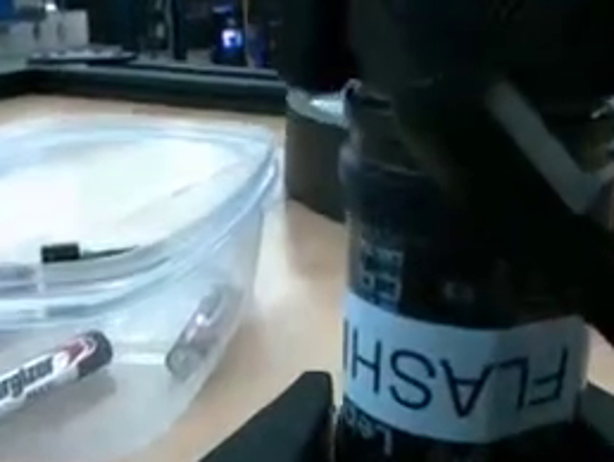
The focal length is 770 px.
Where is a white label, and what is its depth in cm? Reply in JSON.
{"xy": [465, 384], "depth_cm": 7.4}
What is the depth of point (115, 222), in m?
0.305
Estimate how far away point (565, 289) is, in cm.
6.7
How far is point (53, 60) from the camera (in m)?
0.576
